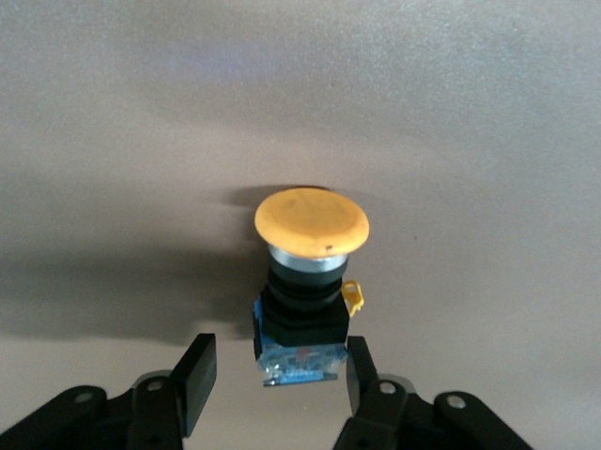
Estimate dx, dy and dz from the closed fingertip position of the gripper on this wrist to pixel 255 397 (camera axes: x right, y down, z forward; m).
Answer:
(-0.015, 0.028, 0.031)

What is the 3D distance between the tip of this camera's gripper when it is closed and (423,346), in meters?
0.082

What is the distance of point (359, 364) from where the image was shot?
0.134 metres

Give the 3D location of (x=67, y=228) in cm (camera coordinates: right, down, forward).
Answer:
(-8.5, 0.0, 13.0)

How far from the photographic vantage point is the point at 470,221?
0.518ft

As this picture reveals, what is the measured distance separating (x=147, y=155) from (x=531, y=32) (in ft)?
0.442

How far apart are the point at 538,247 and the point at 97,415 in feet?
0.624

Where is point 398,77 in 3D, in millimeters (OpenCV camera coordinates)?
(32, -51, 121)

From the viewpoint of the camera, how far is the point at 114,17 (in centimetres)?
10.1

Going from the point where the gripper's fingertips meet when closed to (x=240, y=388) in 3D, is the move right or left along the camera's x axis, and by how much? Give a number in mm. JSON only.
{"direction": "left", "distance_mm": 23}

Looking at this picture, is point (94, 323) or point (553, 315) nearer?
point (94, 323)

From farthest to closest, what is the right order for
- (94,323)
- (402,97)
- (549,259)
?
(549,259) > (94,323) > (402,97)

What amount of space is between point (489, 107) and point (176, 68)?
0.358ft

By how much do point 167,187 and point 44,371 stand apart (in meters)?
0.110

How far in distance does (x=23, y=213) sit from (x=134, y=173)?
0.041 metres

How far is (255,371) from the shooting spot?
18.5 cm

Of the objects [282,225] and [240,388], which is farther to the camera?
[240,388]

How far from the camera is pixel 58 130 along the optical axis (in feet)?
0.371

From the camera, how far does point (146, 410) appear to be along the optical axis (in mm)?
101

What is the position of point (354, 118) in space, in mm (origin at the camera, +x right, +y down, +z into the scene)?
(18, -38, 126)

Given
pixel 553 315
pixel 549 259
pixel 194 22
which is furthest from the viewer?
pixel 553 315

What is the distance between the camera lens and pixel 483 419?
98 millimetres

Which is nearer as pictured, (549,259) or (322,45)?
(322,45)

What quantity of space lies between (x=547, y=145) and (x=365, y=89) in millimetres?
81

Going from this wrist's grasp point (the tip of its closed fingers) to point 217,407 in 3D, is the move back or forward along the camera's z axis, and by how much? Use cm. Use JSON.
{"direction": "forward", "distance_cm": 3.1}

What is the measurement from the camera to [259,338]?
142 mm

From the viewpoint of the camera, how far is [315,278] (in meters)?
0.119
